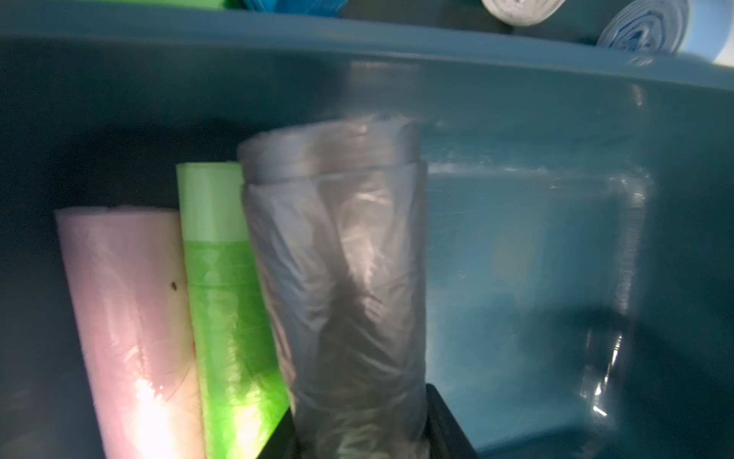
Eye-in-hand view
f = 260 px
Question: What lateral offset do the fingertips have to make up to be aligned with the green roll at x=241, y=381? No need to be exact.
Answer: Left by 51 millimeters

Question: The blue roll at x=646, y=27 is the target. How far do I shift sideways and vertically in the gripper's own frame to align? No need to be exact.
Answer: Right by 143 millimeters, then up by 121 millimeters

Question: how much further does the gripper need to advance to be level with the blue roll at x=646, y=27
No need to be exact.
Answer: Approx. 100 millimeters

